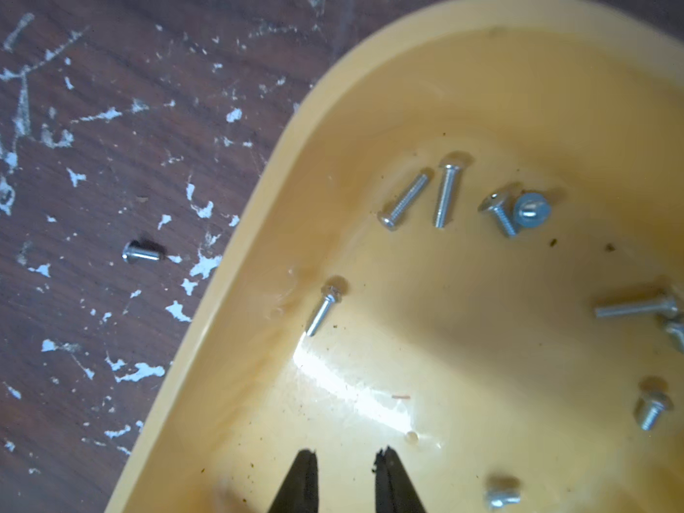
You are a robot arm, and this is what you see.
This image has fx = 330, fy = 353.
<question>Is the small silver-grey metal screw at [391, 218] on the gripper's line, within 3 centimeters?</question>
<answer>No.</answer>
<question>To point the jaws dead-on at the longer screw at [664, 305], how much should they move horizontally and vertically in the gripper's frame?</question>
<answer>The in-plane displacement from the gripper axis to the longer screw at [664, 305] amounts to 11.5 centimeters to the right and 3.0 centimeters up.</answer>
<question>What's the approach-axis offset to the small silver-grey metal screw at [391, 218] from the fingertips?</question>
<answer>Projected onto the approach axis, the distance from the fingertips to the small silver-grey metal screw at [391, 218] comes to 6.9 centimeters.</answer>
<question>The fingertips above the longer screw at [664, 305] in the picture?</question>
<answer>No.</answer>
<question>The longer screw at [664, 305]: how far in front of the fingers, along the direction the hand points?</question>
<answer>In the gripper's forward direction, the gap from the tips to the longer screw at [664, 305] measures 4.1 centimeters.</answer>
